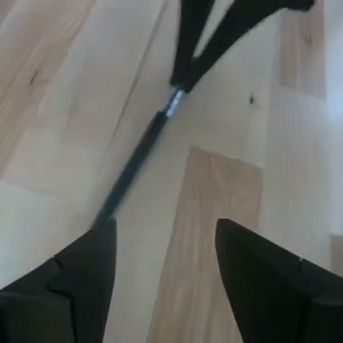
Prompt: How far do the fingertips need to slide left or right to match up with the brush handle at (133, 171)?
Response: Left by 1.6 cm

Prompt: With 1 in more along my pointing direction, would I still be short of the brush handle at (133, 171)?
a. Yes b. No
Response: a

